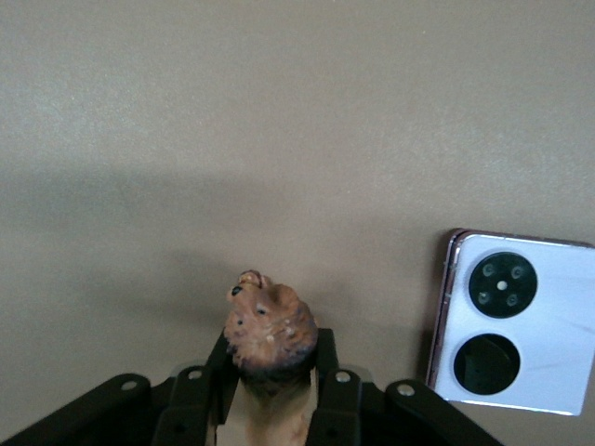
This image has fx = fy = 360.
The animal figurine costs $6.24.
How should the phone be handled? Grip it gently by its edges and avoid pressing on or scratching the camera lenses.
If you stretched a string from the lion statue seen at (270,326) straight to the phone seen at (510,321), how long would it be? 114mm
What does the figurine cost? The figurine costs $6.24.
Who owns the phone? Can't tell from the photo.
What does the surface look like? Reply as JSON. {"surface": "plain, smooth", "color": "greyish beige"}
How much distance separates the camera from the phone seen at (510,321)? 165mm
